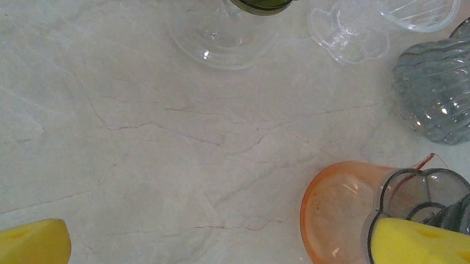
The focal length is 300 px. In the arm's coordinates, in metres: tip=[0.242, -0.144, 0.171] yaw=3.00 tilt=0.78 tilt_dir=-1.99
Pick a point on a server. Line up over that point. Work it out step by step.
Server: at (335, 221)
Spot straight below the gripper: (167, 222)
Error right in the image ≈ 0.146 m
Error up in the image ≈ 0.000 m
Image right, in the arm's axes = (cos(yaw), sin(yaw)) = (cos(3.00), sin(3.00)) = (-0.990, 0.141)
Image up, in the arm's axes = (-sin(yaw), cos(yaw)) = (-0.141, -0.990)
Move = error right × image right + error up × image up = 0.146 × (-0.990, 0.141) + 0.000 × (-0.141, -0.990) = (-0.145, 0.021) m
Goal = tip + move = (0.242, -0.144) + (-0.145, 0.021) = (0.097, -0.123) m
Length of the move = √((-0.145)² + 0.021²) = 0.147 m
Lined up before moving (within 0.02 m)? 0.147 ≥ 0.02, so no
